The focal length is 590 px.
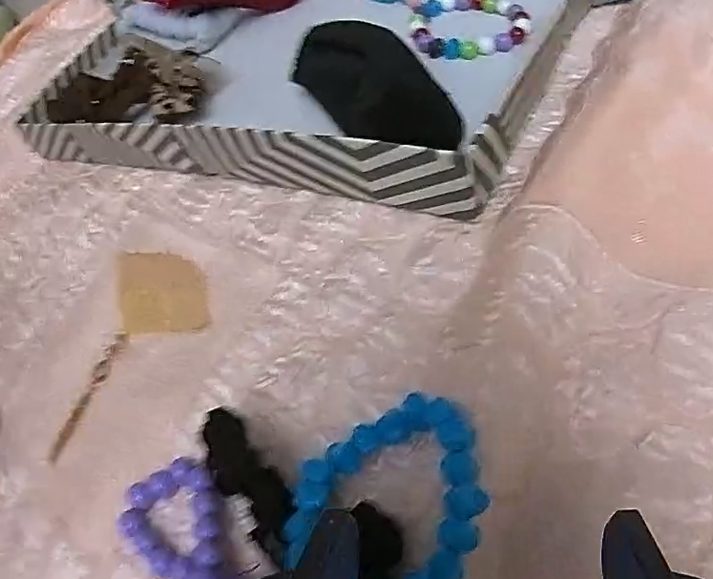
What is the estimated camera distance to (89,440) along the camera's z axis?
209 mm

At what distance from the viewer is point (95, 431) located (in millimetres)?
210

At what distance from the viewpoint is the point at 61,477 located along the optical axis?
0.663ft

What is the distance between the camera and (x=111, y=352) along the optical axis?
9.23 inches

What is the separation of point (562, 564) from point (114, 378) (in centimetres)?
18.1

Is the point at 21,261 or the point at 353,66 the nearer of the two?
the point at 353,66

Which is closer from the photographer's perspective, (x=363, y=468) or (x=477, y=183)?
(x=363, y=468)

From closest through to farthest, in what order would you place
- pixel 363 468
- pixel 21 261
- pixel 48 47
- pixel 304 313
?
pixel 363 468 < pixel 304 313 < pixel 21 261 < pixel 48 47

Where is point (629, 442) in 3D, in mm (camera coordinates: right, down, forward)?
(77, 43, 151)

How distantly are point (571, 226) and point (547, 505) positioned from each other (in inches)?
3.70

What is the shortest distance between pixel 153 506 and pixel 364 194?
5.66 inches

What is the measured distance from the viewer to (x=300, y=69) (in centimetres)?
28.1

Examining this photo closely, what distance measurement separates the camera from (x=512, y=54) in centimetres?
28.1

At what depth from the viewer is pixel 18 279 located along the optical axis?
29.1 centimetres

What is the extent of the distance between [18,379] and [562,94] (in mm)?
285

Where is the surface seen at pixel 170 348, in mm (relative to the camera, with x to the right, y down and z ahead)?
(-74, 21, 225)

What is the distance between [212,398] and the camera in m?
0.204
